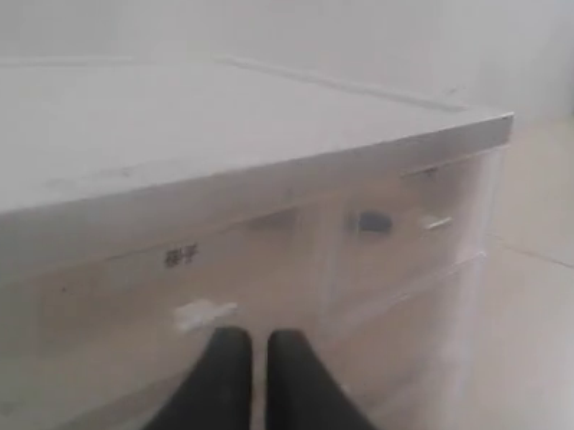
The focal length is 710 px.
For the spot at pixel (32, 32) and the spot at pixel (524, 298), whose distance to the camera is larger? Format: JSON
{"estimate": "spot at pixel (524, 298)"}

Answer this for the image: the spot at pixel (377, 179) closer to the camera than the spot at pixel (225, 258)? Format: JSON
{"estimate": false}

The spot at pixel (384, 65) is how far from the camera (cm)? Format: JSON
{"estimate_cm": 97.2}

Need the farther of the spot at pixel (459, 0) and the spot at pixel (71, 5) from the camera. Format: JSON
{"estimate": "spot at pixel (459, 0)"}

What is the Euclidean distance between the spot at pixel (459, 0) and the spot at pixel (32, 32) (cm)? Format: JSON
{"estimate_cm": 71.7}

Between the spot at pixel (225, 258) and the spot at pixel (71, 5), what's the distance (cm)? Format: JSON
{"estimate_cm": 40.3}

